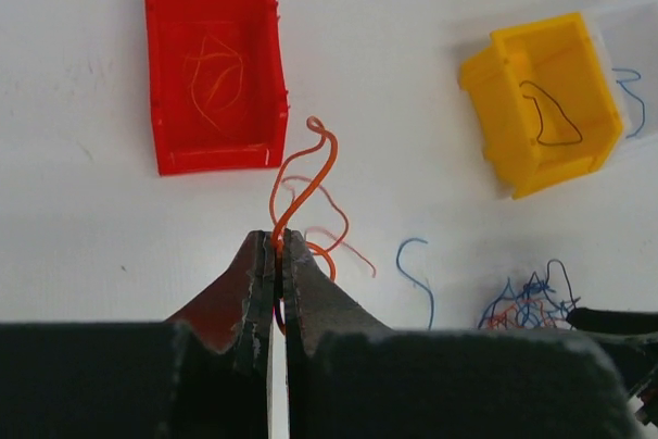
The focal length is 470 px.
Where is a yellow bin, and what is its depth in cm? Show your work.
Position in the image: (533, 80)
Edge pixels: (513, 27), (567, 178)
Size in pixels = √((567 − 513)² + (178 − 27)²) = 160 px
Physical size ≈ 18.2 cm
Depth = focal length × physical size / size in pixels = 470 × 18.2 / 160 = 53.5 cm
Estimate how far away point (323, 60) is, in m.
0.533
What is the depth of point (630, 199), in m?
0.583
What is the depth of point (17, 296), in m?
0.445
